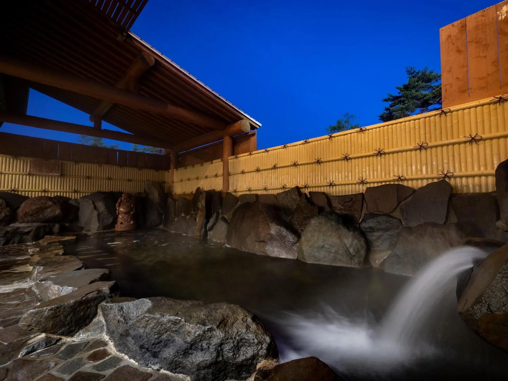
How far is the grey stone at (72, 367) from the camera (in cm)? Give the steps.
Opposite edges: (59, 372), (82, 358)
Real span ≈ 19.7 cm
Span in pixels = √((82 - 59)² + (372 - 358)²) = 27 px
Focal length ≈ 250 px
Depth = focal length × real span / span in pixels = 250 × 19.7 / 27 = 182.4 cm
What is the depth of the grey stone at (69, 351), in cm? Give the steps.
Opposite edges: (55, 356), (88, 341)
Real span ≈ 29.1 cm
Span in pixels = √((88 - 55)² + (356 - 341)²) = 36 px
Depth = focal length × real span / span in pixels = 250 × 29.1 / 36 = 202.1 cm
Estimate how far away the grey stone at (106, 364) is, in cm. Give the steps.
Opposite edges: (96, 370), (120, 358)
Real span ≈ 20.2 cm
Span in pixels = √((120 - 96)² + (370 - 358)²) = 27 px
Depth = focal length × real span / span in pixels = 250 × 20.2 / 27 = 187.0 cm
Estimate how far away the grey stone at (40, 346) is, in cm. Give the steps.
Opposite edges: (19, 353), (61, 338)
Real span ≈ 37.1 cm
Span in pixels = √((61 - 19)² + (353 - 338)²) = 45 px
Depth = focal length × real span / span in pixels = 250 × 37.1 / 45 = 206.1 cm
